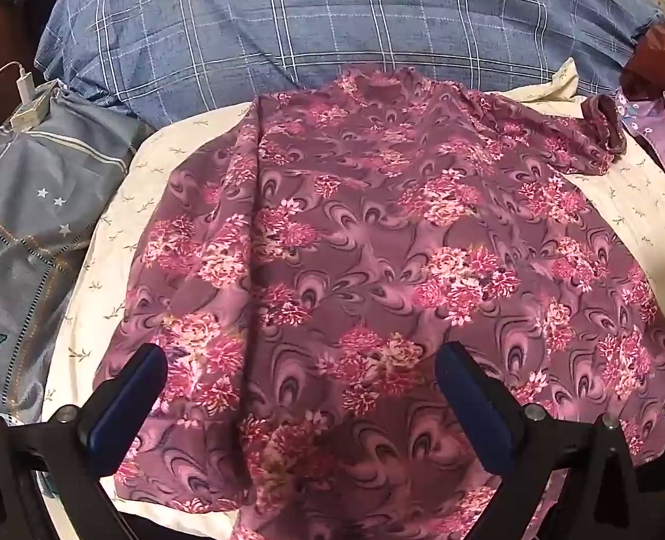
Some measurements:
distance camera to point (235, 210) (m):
0.213
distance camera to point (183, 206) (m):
0.245
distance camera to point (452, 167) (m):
0.248
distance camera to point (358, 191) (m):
0.260
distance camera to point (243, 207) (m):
0.215
